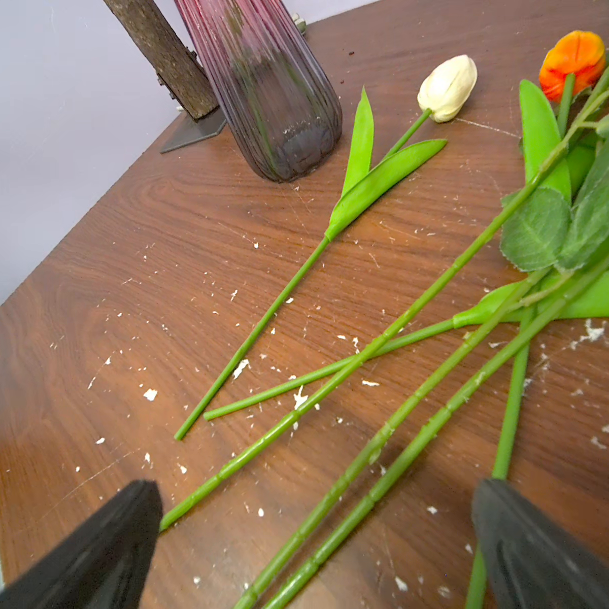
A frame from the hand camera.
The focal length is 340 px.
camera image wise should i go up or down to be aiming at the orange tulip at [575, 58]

Up.

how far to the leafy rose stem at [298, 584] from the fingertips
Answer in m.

0.084 m.

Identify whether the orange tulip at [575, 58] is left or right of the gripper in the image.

Right.

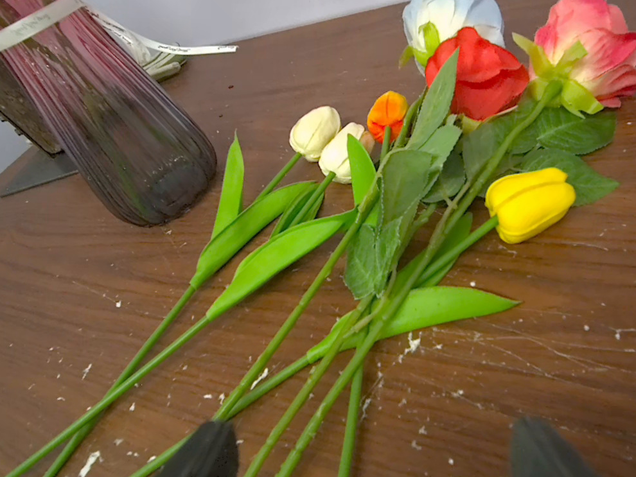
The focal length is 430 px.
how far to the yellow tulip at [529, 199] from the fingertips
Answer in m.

0.168 m.

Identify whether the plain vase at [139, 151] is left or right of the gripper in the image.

Left.

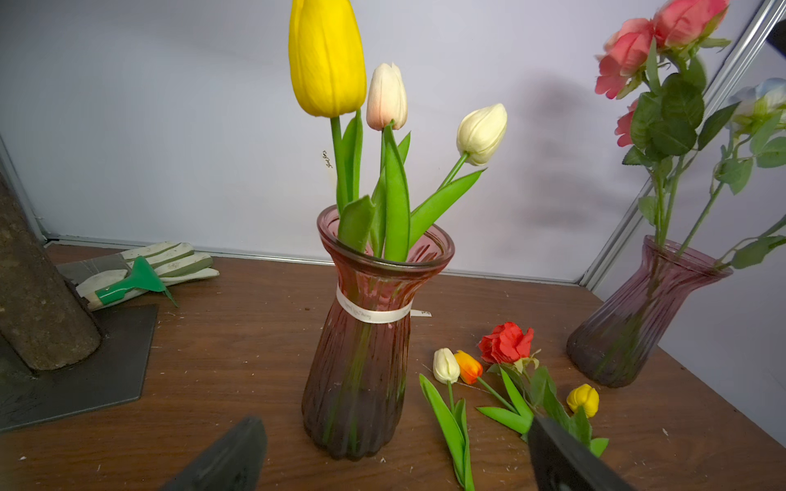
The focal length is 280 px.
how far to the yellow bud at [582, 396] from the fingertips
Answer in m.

0.401 m.

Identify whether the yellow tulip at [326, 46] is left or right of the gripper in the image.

Left.

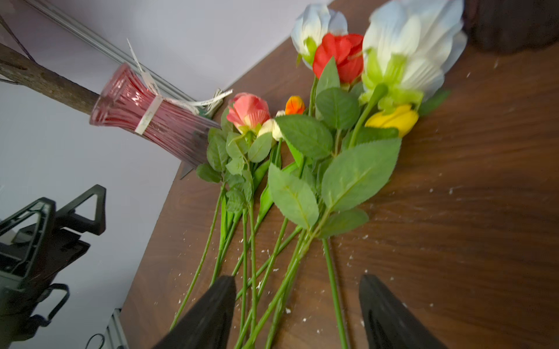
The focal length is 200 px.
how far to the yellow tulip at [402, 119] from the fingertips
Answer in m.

0.157 m.

